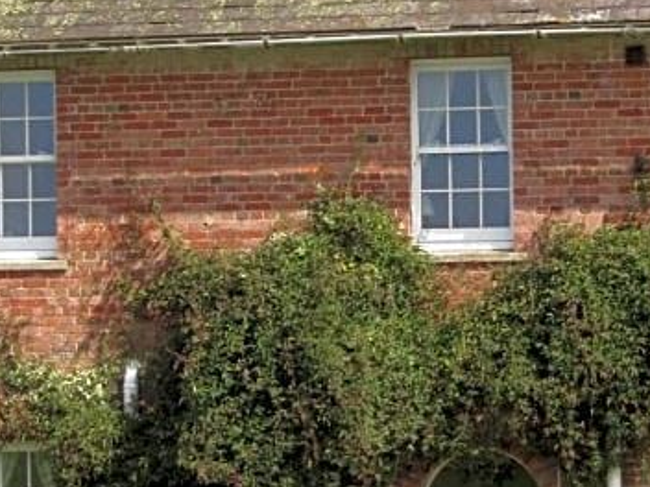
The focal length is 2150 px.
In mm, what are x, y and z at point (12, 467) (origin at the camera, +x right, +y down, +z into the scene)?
(-2748, 1970, 19109)

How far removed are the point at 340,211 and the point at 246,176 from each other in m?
0.95

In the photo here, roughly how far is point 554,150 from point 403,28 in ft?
5.40

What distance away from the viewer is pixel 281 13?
1849cm

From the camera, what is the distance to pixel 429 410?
17566mm

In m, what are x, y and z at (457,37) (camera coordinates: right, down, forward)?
(1.10, -1.72, 17.93)

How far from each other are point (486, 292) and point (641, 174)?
1639 mm

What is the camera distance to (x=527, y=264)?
707 inches

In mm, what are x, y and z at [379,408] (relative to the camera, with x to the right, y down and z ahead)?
(437, 1322, 17254)

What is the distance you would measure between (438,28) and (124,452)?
4418mm

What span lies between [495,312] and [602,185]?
1477 mm

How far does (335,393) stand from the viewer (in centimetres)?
1700

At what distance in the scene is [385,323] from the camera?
17.7 m

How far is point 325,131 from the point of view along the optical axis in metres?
18.5

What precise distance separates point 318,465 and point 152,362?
196 centimetres

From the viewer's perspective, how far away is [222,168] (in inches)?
737

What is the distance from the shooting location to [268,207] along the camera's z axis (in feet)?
61.2

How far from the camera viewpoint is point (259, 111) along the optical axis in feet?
61.2
